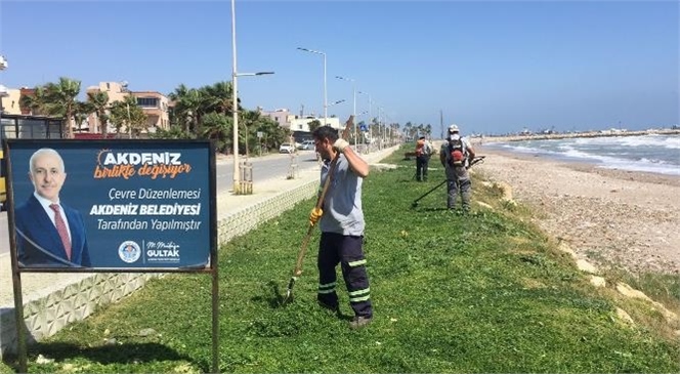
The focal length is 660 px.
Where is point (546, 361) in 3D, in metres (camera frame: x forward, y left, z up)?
(4.57, -1.44, -1.21)

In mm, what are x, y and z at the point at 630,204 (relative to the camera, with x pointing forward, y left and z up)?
(24250, -10726, -643)

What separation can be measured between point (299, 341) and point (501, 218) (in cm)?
893

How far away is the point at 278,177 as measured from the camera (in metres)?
27.4

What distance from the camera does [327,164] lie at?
5.66m

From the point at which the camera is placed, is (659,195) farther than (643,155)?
No

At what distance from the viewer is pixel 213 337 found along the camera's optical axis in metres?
4.40

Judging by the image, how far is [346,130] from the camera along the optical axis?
5.92 meters

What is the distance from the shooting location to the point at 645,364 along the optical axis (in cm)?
462

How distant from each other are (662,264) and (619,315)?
7884mm

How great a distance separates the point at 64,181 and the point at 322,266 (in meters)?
2.27

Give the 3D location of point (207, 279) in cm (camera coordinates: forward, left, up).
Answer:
(743, 150, -104)

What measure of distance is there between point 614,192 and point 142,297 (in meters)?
26.5

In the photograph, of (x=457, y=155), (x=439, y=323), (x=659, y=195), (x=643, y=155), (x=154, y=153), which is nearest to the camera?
(x=154, y=153)

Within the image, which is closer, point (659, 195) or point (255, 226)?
point (255, 226)

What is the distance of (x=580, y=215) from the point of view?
68.3 feet

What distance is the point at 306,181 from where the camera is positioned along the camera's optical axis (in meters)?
19.7

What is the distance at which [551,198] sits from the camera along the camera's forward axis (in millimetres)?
26766

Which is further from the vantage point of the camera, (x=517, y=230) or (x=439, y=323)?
(x=517, y=230)

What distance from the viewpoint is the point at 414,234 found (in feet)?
34.7

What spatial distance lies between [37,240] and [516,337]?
3540mm

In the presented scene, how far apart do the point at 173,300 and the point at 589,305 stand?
3917mm

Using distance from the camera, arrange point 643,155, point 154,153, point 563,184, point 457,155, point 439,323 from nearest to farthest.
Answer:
point 154,153 → point 439,323 → point 457,155 → point 563,184 → point 643,155
